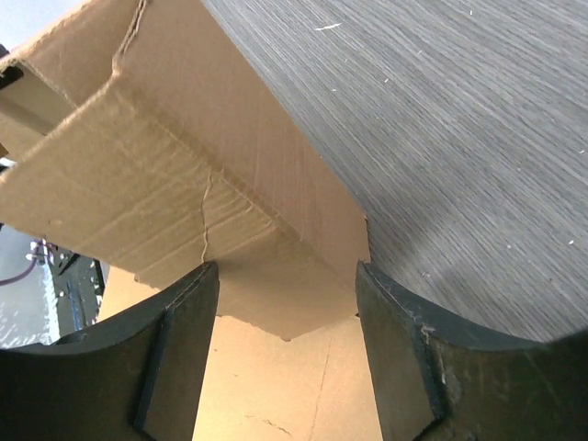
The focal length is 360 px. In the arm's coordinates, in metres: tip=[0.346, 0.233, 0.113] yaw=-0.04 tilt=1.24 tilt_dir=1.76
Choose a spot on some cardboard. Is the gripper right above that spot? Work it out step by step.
Cardboard: pixel (182, 167)
Going straight down, the gripper lands at: (296, 271)
Offset right in the image ≈ 0.004 m
Offset up in the image ≈ 0.020 m
Image right, in the arm's axes = (cos(yaw), sin(yaw)) = (cos(-0.04), sin(-0.04)) = (0.999, -0.040)
Image up, in the arm's axes = (-sin(yaw), cos(yaw)) = (0.040, 0.999)
Move = offset right * image right + offset up * image up = 0.004 * (0.999, -0.040) + 0.020 * (0.040, 0.999) = (0.005, 0.020) m
New position = tip + move = (0.346, 0.233) + (0.005, 0.020) = (0.351, 0.253) m
Length of the move = sqrt(0.005^2 + 0.020^2) = 0.021 m
Lined up (within 0.02 m)? 0.021 >= 0.02, so no
